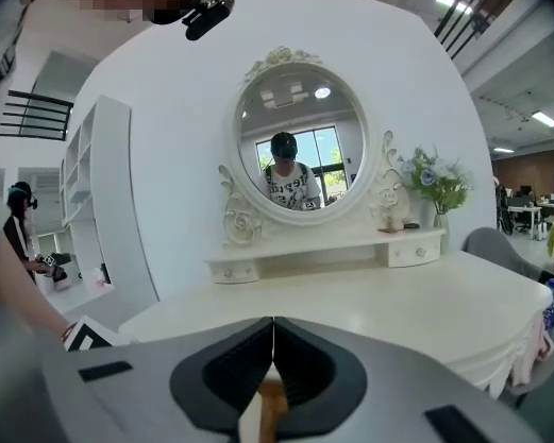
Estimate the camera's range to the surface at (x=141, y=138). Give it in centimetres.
71.8 centimetres.
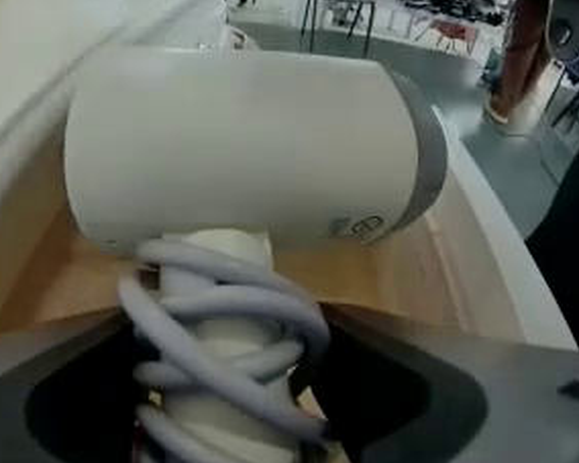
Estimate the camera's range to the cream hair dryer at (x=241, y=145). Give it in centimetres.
7.3 centimetres.
